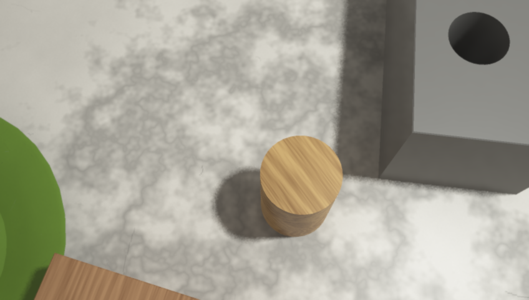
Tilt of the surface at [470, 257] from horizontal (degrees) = 0
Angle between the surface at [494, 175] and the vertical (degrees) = 0
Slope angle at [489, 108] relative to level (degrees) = 0
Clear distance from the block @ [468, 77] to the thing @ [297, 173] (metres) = 0.031
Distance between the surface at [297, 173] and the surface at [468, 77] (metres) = 0.089
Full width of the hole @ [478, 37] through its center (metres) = 0.029
